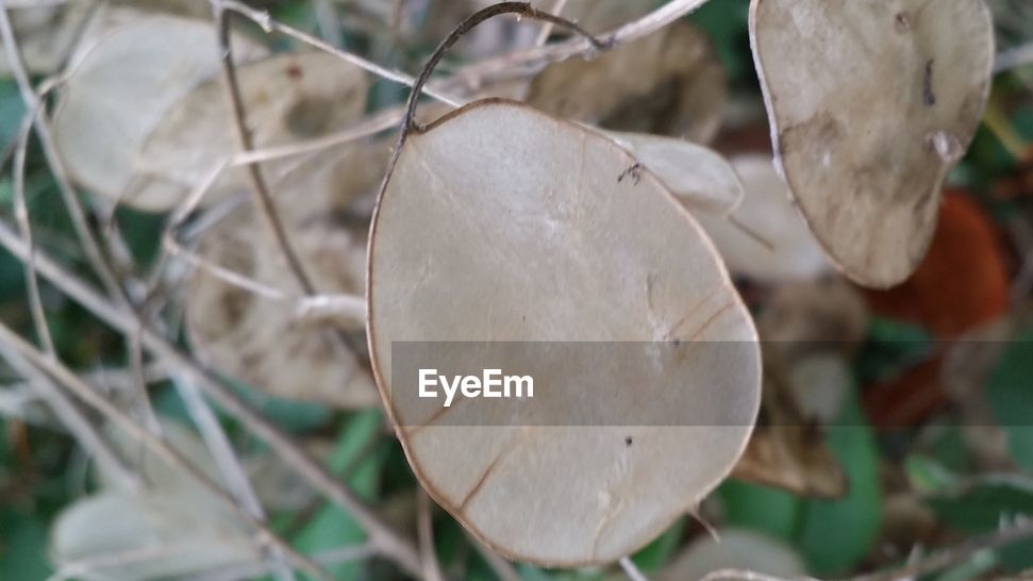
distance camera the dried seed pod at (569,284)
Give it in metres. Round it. 0.12
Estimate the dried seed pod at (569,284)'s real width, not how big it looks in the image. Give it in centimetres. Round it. 3
